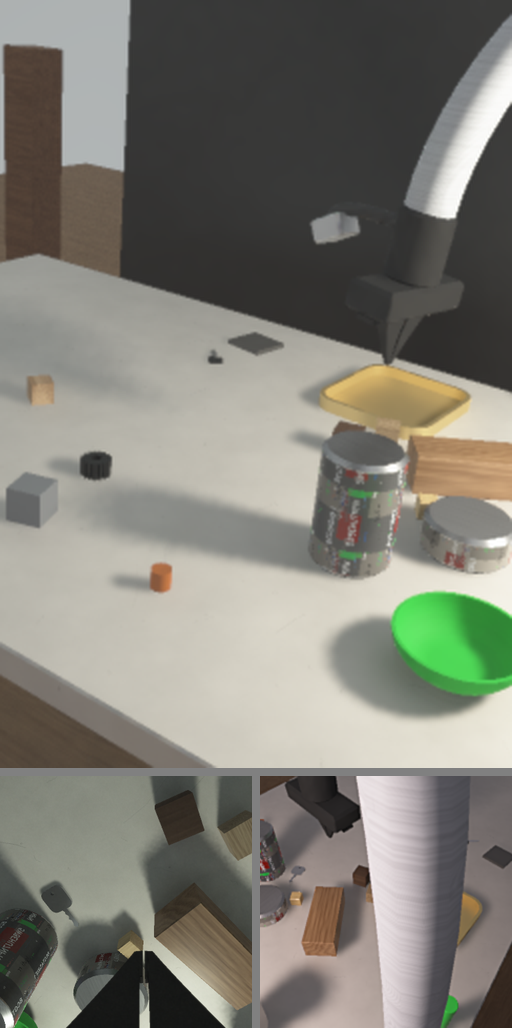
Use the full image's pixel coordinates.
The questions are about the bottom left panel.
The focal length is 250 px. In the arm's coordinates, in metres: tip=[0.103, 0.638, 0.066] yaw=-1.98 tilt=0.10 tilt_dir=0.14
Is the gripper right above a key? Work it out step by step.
Key: pixel (59, 901)
Going straight down, the gripper lands at: (149, 868)
Gap right in the picture ~ -0.094 m
Gap up in the picture ~ -0.034 m
Picture right, in the arm's axes = (cos(yaw), sin(yaw)) = (cos(-1.98), sin(-1.98)) = (-0.398, -0.917)
Picture up, in the arm's axes = (-sin(yaw), cos(yaw)) = (0.917, -0.398)
Move = gap right * picture right + gap up * picture up = -0.094 * (-0.398, -0.917) + (-0.034) * (0.917, -0.398) = (0.006, 0.100) m
Goal = tip + move = (0.103, 0.638) + (0.006, 0.100) = (0.109, 0.738) m
Length of the move = sqrt(0.006**2 + 0.100**2) = 0.100 m
Lined up (within 0.02 m)? 0.100 >= 0.02, so no
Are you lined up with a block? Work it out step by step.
Block: pixel (179, 817)
Going straight down, the gripper lands at: (149, 868)
Gap right in the picture ~ 0.024 m
Gap up in the picture ~ 0.052 m
Picture right, in the arm's axes = (cos(yaw), sin(yaw)) = (cos(-1.98), sin(-1.98)) = (-0.398, -0.917)
Picture up, in the arm's axes = (-sin(yaw), cos(yaw)) = (0.917, -0.398)
Move = gap right * picture right + gap up * picture up = 0.024 * (-0.398, -0.917) + 0.052 * (0.917, -0.398) = (0.038, -0.043) m
Goal = tip + move = (0.103, 0.638) + (0.038, -0.043) = (0.141, 0.595) m
Length of the move = sqrt(0.038**2 + (-0.043)**2) = 0.057 m
Lined up (within 0.02 m)? 0.057 >= 0.02, so no
